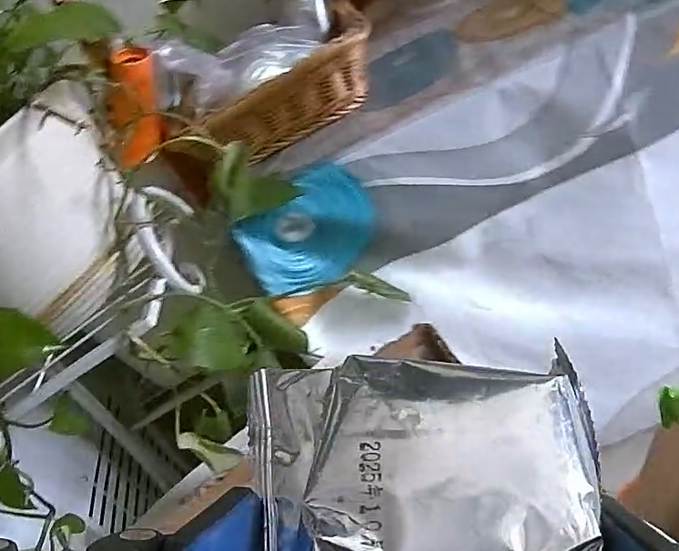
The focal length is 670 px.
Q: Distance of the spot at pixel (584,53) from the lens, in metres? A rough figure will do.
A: ~0.44 metres
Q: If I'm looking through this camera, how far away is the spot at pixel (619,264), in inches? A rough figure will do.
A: ~21 inches
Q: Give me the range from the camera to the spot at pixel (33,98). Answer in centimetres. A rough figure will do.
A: ~42 centimetres
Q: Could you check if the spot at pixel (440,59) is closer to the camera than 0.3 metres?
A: No
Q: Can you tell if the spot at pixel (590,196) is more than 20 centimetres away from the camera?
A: Yes
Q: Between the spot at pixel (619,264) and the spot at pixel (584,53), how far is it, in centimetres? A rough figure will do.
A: ~19 centimetres
